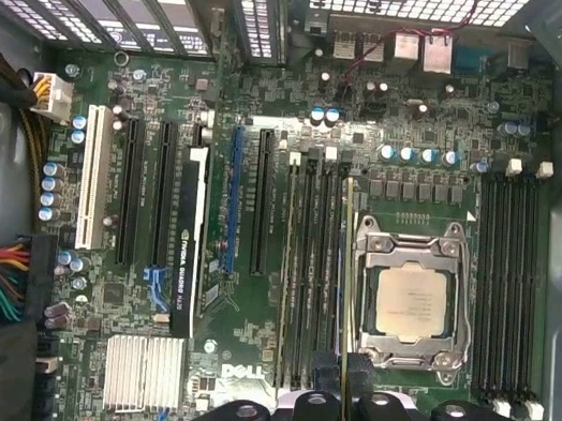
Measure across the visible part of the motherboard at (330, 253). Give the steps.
Actual span ~ 30.1 cm
Edge pixels: (59, 255), (544, 253)
Span in pixels = sqrt((544 - 59)**2 + (255 - 253)**2) = 485 px
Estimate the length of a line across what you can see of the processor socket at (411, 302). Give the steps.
Actual span ~ 8.3 cm
Edge pixels: (410, 369), (414, 235)
Span in pixels = sqrt((414 - 410)**2 + (369 - 235)**2) = 134 px
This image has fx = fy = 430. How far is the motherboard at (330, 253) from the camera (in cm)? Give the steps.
Distance = focal length * actual span / span in pixels = 430 * 30.1 / 485 = 26.7 cm
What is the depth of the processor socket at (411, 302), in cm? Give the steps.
Distance = focal length * actual span / span in pixels = 430 * 8.3 / 134 = 26.6 cm
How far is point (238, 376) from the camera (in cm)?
26.0
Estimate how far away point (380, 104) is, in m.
0.26
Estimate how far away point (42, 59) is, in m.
0.26
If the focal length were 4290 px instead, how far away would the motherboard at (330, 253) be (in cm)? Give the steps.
Distance = focal length * actual span / span in pixels = 4290 * 30.1 / 485 = 266.2 cm
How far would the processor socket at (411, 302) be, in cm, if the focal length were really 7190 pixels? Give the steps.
Distance = focal length * actual span / span in pixels = 7190 * 8.3 / 134 = 445.4 cm
